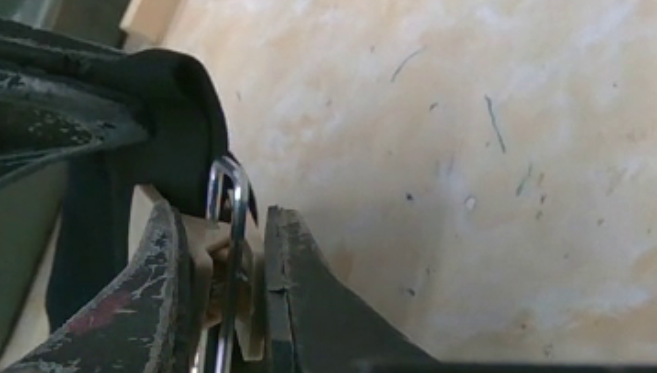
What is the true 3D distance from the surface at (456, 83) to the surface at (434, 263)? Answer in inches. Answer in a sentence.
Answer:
The vector from the surface at (456, 83) to the surface at (434, 263) has a length of 2.7 inches.
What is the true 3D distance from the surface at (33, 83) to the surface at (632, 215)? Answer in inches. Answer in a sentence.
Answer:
The vector from the surface at (33, 83) to the surface at (632, 215) has a length of 6.3 inches.
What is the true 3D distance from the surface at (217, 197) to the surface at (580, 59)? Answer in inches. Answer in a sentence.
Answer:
The vector from the surface at (217, 197) to the surface at (580, 59) has a length of 6.1 inches.
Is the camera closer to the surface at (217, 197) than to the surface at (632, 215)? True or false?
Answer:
true
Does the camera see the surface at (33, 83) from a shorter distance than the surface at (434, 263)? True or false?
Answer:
true
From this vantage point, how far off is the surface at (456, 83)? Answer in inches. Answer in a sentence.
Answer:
As far as I can tell, the surface at (456, 83) is 11.3 inches from the camera.
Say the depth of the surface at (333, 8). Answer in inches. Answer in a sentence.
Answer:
The distance from the camera to the surface at (333, 8) is 14.1 inches.
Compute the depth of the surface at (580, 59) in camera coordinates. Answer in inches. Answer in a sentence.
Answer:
In camera coordinates, the surface at (580, 59) has a depth of 10.0 inches.
